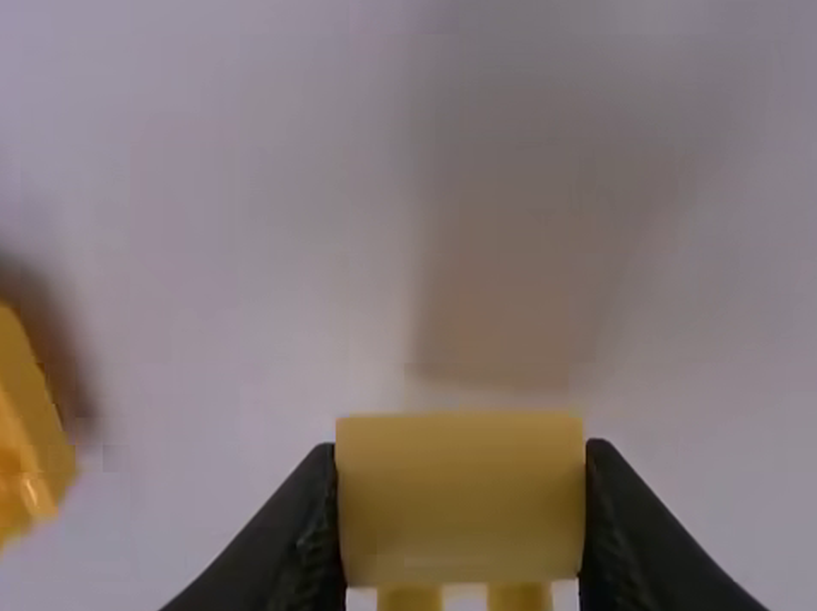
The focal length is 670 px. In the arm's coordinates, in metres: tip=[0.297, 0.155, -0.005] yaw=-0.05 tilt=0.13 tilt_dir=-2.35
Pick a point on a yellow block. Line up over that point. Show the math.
Yellow block: pixel (459, 492)
Where the gripper would land: (465, 479)
Gap right in the image ≈ 0.000 m
Gap up in the image ≈ 0.007 m
Image right, in the arm's axes = (cos(yaw), sin(yaw)) = (cos(-0.05), sin(-0.05)) = (0.999, -0.050)
Image up, in the arm's axes = (-sin(yaw), cos(yaw)) = (0.050, 0.999)
Move = gap right × image right + gap up × image up = 0.000 × (0.999, -0.050) + 0.007 × (0.050, 0.999) = (0.000, 0.007) m
Goal = tip + move = (0.297, 0.155) + (0.000, 0.007) = (0.297, 0.162) m
Distance to move = √(0.000² + 0.007²) = 0.007 m
Lined up to begin with (within 0.02 m)? 0.007 < 0.02, so yes
